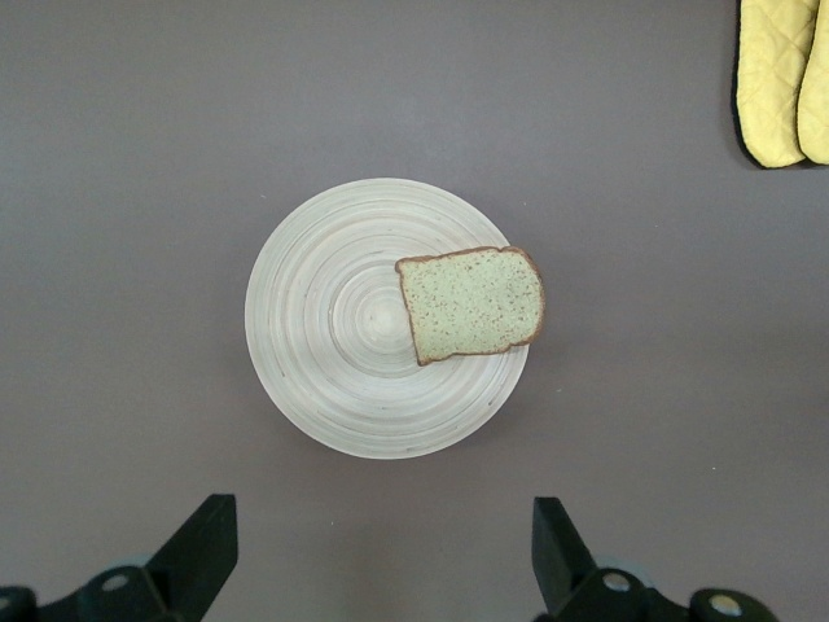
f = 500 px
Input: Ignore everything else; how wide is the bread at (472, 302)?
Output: 14.0 cm
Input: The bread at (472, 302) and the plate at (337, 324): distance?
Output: 15.1 cm
